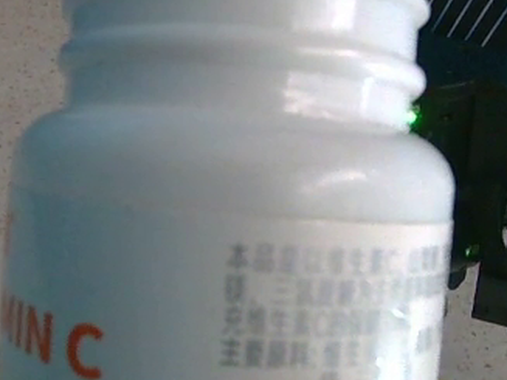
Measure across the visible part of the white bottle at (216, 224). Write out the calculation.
Real size ≈ 4.3 cm
Endpoints: (9, 211), (450, 239)
Size in the image = √((450 - 9)² + (239 - 211)²) = 442 px
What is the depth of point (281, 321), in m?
0.048
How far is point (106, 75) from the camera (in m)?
0.055
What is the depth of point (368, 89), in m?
0.055
